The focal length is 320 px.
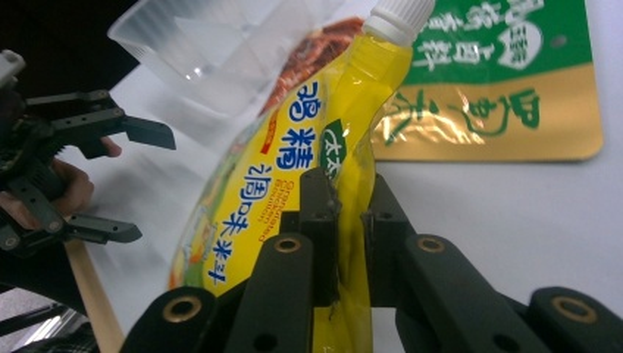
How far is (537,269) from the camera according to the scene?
144 mm

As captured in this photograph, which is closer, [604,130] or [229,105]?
[604,130]

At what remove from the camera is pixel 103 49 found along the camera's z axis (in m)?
1.091

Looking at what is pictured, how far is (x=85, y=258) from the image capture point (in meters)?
0.283

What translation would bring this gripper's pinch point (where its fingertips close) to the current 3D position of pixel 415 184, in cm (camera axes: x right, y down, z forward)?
(5.4, -0.1, 8.0)

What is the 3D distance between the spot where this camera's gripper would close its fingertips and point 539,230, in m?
0.110

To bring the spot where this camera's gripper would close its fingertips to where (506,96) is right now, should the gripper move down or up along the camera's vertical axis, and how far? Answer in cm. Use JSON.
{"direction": "up", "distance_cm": 5.5}

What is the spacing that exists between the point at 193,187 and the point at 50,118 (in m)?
0.113

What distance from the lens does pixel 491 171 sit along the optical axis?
177 mm

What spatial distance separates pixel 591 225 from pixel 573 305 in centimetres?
12.3

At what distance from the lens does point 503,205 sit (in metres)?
0.164

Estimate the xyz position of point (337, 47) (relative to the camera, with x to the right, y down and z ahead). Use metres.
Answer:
(0.023, -0.112, 0.280)

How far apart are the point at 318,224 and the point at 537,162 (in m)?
0.153

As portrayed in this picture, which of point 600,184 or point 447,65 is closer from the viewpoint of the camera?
point 600,184

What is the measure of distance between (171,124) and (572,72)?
34.6cm

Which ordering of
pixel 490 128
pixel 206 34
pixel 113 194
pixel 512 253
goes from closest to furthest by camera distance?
1. pixel 512 253
2. pixel 490 128
3. pixel 113 194
4. pixel 206 34

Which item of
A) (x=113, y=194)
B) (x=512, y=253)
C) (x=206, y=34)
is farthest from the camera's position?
(x=206, y=34)

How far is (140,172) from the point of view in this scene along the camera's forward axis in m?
0.321

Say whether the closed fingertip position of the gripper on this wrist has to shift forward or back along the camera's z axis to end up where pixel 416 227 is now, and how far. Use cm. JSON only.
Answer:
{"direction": "forward", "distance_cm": 6.5}

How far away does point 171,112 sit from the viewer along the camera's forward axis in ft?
1.192

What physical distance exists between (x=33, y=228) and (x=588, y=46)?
35.6 cm

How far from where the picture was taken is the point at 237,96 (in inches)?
11.51

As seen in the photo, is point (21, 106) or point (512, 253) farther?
point (21, 106)

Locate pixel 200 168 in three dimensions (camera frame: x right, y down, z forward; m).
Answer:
(-0.099, -0.007, 0.286)

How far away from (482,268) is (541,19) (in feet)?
0.552

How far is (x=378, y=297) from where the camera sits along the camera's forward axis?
0.076 metres

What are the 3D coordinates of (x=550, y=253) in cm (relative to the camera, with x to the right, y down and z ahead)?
(10.9, 3.5, 14.5)
